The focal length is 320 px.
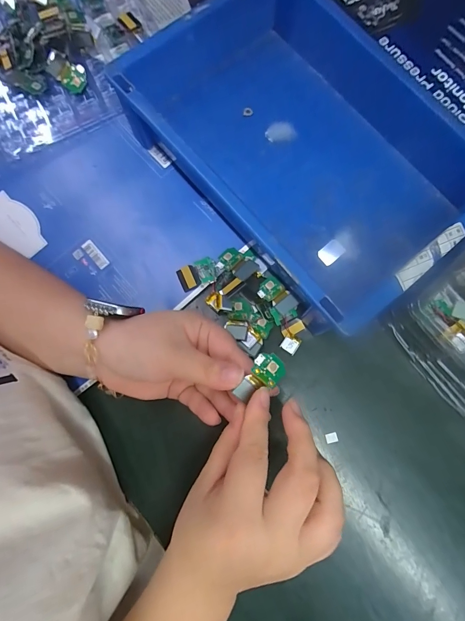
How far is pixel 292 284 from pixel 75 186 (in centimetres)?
24.3

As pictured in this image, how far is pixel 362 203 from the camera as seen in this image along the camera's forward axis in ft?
1.043

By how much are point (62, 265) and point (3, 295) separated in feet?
0.258

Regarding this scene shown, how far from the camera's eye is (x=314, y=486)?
174 millimetres

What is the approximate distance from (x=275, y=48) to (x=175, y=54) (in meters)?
0.119

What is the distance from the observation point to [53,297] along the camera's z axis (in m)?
0.263

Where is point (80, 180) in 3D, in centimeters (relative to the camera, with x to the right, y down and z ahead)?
(-15.4, -13.2, 34.0)

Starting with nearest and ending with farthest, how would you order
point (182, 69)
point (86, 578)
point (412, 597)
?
point (86, 578) < point (412, 597) < point (182, 69)

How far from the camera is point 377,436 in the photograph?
0.284 metres

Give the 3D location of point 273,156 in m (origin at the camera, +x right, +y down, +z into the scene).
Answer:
(0.042, -0.153, 0.325)

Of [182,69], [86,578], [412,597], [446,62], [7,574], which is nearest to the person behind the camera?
[7,574]

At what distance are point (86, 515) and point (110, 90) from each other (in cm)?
39.0

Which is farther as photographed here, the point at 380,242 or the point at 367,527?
the point at 380,242

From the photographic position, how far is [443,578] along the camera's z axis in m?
0.261

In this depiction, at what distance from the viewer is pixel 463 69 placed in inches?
14.45

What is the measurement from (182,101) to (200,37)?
0.182 ft

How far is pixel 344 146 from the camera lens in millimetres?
332

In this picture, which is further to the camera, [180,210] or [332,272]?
[180,210]

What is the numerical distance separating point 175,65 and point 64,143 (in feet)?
0.453

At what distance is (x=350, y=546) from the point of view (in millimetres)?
265

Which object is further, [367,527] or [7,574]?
[367,527]

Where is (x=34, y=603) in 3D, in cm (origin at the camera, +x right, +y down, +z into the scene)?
(-10.0, 14.9, 16.3)

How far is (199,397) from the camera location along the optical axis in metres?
0.257
